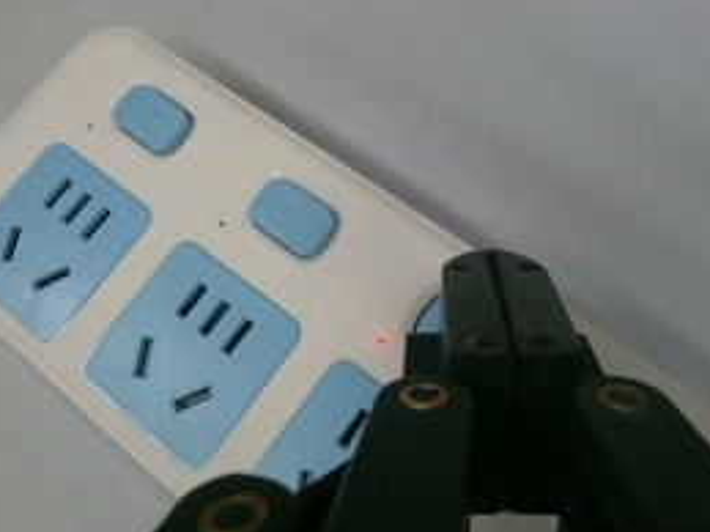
- depth of the spot at x=152, y=500: 6 inches
- distance camera to the spot at x=555, y=453: 3 inches
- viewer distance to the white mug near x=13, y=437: no white mug in this image
- the power strip near x=53, y=187 z-depth: 5 inches
